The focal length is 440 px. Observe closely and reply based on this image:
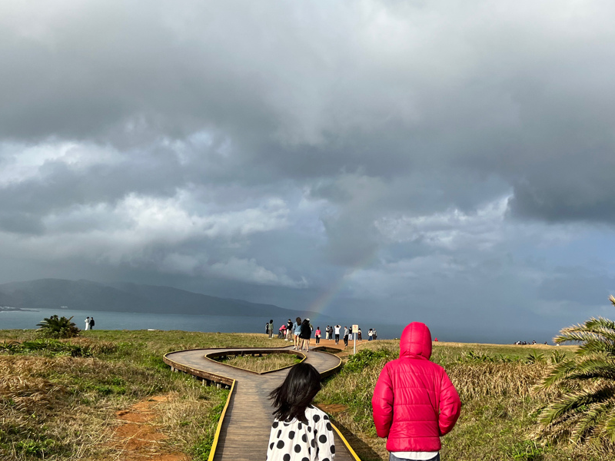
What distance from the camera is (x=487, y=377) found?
13229mm

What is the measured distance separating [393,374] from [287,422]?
106 centimetres

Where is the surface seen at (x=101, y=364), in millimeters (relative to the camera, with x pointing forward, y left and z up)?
(18645, 8531, -5636)

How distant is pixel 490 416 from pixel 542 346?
112 ft

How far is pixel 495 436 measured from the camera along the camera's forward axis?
376 inches

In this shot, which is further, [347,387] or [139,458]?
[347,387]

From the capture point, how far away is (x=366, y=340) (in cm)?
4087

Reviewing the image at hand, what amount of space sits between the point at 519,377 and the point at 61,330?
2806cm

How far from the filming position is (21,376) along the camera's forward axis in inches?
517

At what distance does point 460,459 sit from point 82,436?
836cm

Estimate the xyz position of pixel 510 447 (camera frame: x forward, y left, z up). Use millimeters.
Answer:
(8593, -4170, -4470)

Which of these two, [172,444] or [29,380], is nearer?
[172,444]

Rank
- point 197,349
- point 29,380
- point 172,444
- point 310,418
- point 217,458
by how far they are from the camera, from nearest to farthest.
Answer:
point 310,418
point 217,458
point 172,444
point 29,380
point 197,349

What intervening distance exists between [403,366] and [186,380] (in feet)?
56.2

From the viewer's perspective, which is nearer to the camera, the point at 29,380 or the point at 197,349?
the point at 29,380

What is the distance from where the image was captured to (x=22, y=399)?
11204 mm

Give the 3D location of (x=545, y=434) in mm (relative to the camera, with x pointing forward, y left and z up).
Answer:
(8733, -4976, -4284)

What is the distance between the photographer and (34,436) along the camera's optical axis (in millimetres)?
9470

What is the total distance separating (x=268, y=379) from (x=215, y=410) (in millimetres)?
4130

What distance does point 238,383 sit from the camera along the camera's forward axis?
16.2 meters

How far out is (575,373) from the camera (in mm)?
9461

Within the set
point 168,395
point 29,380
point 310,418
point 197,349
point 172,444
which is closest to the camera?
point 310,418

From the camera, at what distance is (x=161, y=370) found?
21.5m
